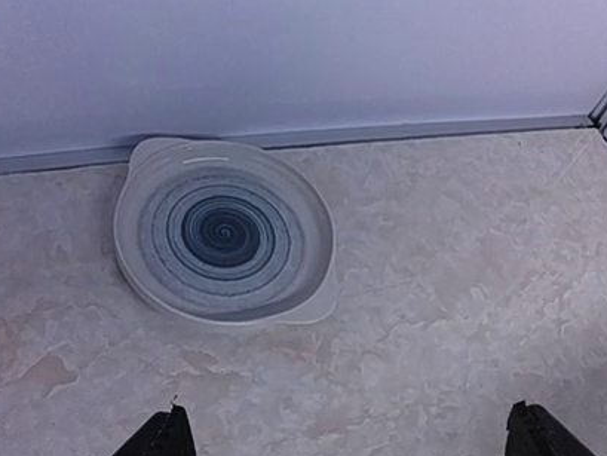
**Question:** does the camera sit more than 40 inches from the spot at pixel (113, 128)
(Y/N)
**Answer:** N.

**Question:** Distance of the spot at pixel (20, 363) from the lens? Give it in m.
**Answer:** The spot at pixel (20, 363) sits about 0.338 metres away.

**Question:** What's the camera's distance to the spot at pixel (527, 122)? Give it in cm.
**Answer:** Close to 69.4 centimetres.

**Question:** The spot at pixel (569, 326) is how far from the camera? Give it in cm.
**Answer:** 48.0 centimetres.

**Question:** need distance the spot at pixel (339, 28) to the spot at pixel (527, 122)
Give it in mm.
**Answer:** They're about 366 millimetres apart.

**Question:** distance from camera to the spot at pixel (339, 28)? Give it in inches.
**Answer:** Looks like 18.6 inches.

